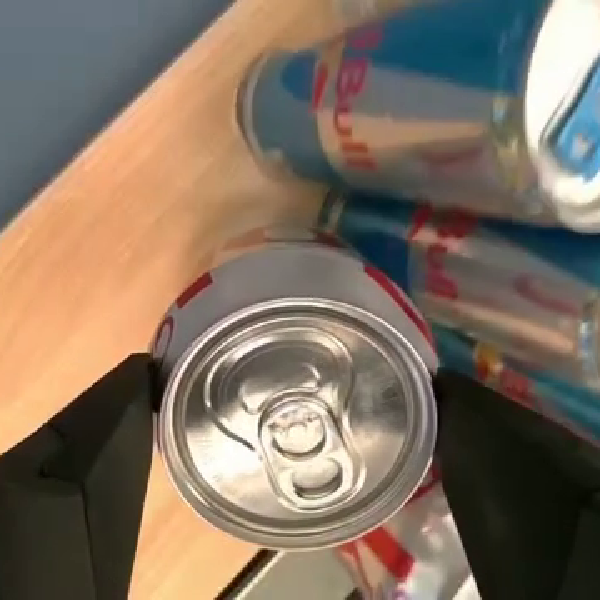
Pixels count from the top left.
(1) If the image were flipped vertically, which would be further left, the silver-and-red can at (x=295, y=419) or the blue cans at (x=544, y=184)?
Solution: The silver-and-red can
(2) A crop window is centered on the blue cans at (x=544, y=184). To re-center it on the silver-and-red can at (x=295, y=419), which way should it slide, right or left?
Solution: Left
